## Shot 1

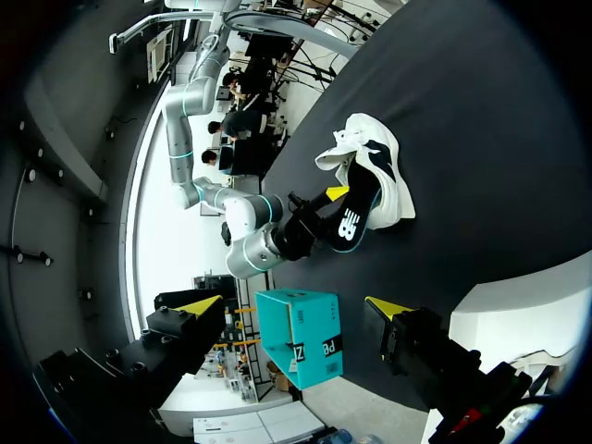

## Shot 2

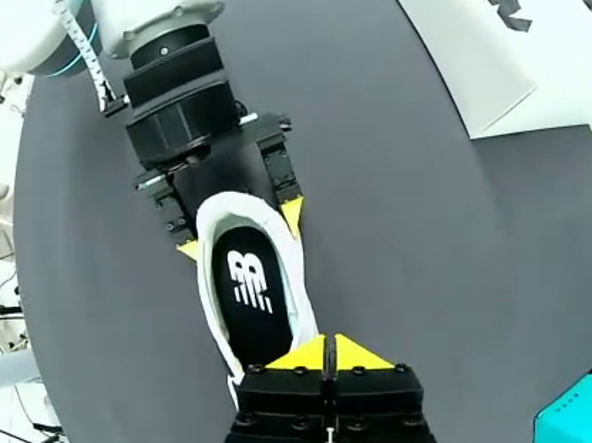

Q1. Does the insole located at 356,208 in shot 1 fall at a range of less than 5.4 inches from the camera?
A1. nope

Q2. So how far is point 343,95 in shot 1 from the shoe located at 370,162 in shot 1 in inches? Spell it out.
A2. thirteen inches

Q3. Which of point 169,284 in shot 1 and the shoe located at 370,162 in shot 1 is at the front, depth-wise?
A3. the shoe located at 370,162 in shot 1

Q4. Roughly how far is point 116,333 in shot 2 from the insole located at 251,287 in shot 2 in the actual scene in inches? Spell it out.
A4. eight inches

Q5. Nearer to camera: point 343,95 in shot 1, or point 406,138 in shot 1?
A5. point 406,138 in shot 1

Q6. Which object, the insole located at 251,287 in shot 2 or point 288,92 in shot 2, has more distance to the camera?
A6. point 288,92 in shot 2

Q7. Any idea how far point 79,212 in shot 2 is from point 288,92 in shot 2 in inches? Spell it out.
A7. twelve inches

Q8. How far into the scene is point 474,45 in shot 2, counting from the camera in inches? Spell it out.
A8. nine inches

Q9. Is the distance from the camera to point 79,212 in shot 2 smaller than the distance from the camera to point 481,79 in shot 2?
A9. nope

